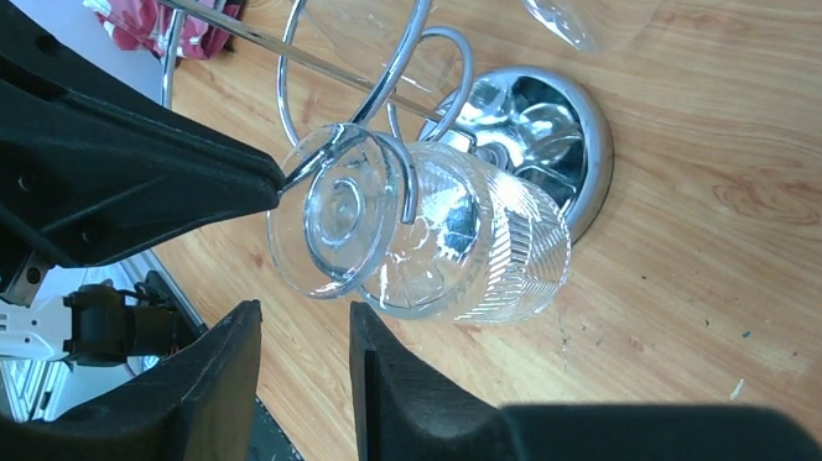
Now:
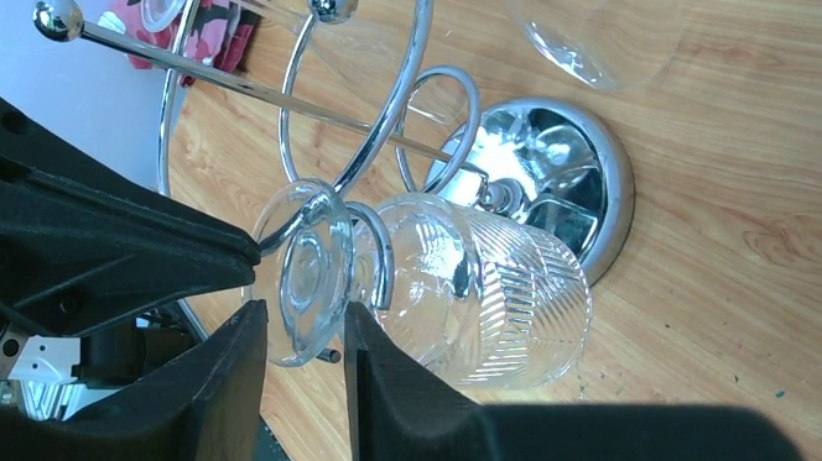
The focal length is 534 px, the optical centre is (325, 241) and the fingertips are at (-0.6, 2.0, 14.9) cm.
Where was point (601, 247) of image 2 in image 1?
[581, 207]
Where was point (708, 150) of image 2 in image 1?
[681, 111]
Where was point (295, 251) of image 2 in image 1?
[323, 187]
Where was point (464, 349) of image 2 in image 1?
[469, 287]
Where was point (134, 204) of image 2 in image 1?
[167, 126]
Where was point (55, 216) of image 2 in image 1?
[92, 134]
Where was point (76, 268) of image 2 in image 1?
[103, 193]
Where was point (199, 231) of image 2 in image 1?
[229, 153]
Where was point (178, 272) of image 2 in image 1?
[205, 197]
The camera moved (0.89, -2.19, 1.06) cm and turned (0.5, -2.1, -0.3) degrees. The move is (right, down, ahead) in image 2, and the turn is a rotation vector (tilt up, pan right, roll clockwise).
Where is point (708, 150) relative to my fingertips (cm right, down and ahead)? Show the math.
Same point in image 1: (681, 111)
Lens distortion: small
Corrected for the turn = (681, 111) rotated by (-0.5, 2.1, 0.3) degrees = (710, 115)
Disparity in y = 115 - 150 = -35 px
Pixels from centre = 115 - 241 = -126 px
Depth = (focal length × move down - pixels from centre × move ahead) / disparity = (534 × (-2.19) - (-126) × 1.06) / (-35) = (-1169.46 - (-133.56)) / (-35) = -1035.9 / (-35) = 29.6 cm
Right of the camera ≈ 21.5 cm
Down from the camera ≈ -5.2 cm
From the fingertips = (right, down, depth) - fingertips = (21.5, -5.2, 29.6) - (-0.6, 2.0, 14.9) = (22.1, -7.2, 14.7) cm
Between the fingers? no
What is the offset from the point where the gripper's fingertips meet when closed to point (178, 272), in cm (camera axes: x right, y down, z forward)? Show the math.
Same point in image 1: (205, 197)
Lens distortion: small
Corrected for the turn = (205, 197) rotated by (-0.5, 2.1, 0.3) degrees = (226, 201)
Disparity in y = 201 - 272 = -71 px
Pixels from centre = 201 - 241 = -40 px
Depth = (focal length × move down - pixels from centre × move ahead) / disparity = (534 × (-2.19) - (-40) × 1.06) / (-71) = (-1169.46 - (-42.4)) / (-71) = -1127.06 / (-71) = 15.9 cm
Right of the camera = (x - centre x) × depth / focal length = (178 - 325) × 15.9 / 534 = -4.4 cm
Down from the camera = (y - centre y) × depth / focal length = (272 - 241) × 15.9 / 534 = 0.9 cm
From the fingertips = (right, down, depth) - fingertips = (-4.4, 0.9, 15.9) - (-0.6, 2.0, 14.9) = (-3.8, -1.1, 1.0) cm
Between the fingers? maybe
